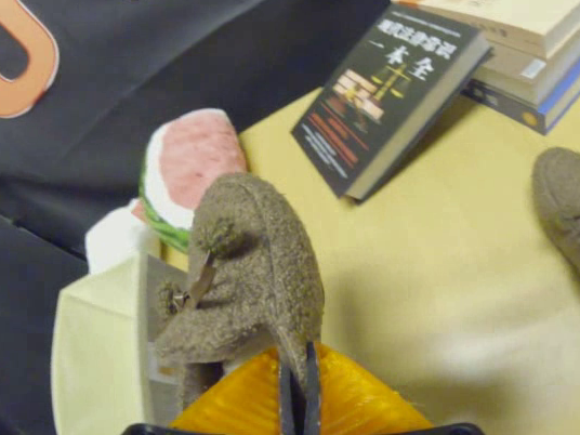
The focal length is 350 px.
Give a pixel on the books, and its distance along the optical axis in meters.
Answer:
(477,56), 0.305 meters

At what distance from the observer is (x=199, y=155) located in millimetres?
473

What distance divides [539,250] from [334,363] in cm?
26.8

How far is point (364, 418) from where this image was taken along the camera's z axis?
8.3 cm

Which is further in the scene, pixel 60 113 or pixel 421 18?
pixel 60 113

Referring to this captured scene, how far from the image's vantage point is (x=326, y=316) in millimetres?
366

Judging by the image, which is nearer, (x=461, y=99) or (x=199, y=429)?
(x=199, y=429)

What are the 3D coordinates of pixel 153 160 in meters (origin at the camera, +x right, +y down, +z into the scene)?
(-0.200, -0.091, 0.473)

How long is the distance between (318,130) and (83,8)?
576 mm

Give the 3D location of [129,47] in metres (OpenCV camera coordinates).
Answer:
(-0.339, -0.389, 0.577)

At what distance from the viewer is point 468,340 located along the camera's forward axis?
267 millimetres

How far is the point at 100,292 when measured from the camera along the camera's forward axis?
15.22 inches

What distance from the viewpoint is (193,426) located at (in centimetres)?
7.8

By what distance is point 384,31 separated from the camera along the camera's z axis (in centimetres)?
40.1

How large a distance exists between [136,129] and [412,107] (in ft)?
2.068

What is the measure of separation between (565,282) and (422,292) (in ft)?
0.473

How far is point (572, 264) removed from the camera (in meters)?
0.240

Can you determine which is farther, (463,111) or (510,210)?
(463,111)
